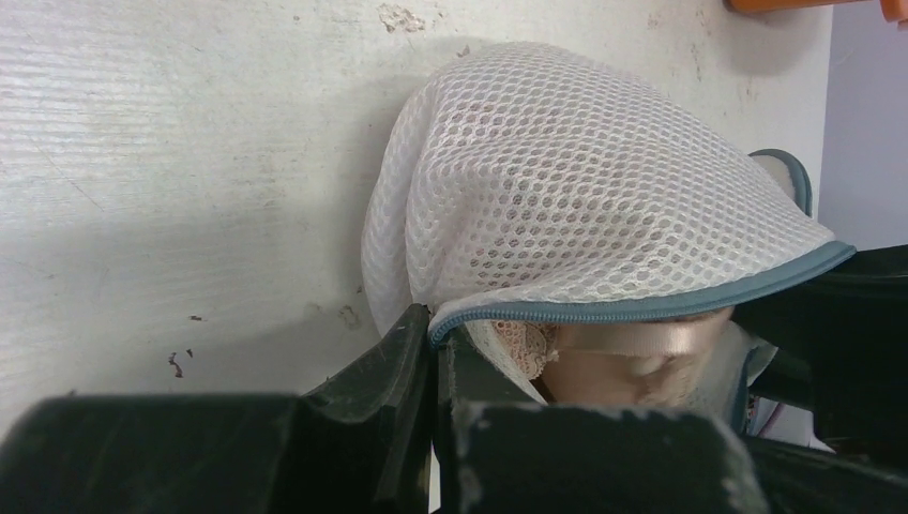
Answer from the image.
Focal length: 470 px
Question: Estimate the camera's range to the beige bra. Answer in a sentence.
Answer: That's 13.7 cm.

